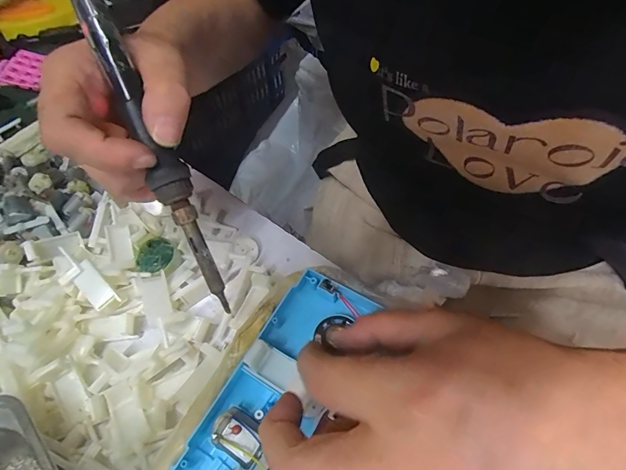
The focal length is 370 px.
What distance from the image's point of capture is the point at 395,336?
0.179 metres

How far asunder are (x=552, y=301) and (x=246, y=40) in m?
0.361

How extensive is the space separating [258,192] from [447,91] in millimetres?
567

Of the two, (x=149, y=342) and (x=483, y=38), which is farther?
(x=149, y=342)

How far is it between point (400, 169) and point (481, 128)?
0.862ft

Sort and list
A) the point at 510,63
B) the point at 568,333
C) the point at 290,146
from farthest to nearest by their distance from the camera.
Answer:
the point at 290,146 > the point at 568,333 > the point at 510,63

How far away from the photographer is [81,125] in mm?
162

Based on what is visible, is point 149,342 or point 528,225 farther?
point 528,225

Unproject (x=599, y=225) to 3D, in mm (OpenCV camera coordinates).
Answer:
(241, -8, 322)

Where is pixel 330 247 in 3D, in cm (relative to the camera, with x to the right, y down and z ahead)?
(1.9, 1.3, 40.7)

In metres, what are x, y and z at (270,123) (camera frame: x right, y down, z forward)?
(-0.092, -0.237, 0.776)

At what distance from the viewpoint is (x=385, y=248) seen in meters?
0.361

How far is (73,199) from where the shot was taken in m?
0.320

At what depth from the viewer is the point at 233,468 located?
0.195 metres

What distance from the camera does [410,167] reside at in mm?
447

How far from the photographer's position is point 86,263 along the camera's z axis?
264mm

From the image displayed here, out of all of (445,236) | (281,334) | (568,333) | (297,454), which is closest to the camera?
(297,454)

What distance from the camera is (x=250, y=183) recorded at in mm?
709

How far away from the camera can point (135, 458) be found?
0.718 feet

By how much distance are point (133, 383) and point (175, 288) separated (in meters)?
0.068

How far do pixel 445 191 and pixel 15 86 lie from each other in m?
0.545

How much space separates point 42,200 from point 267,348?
0.236m
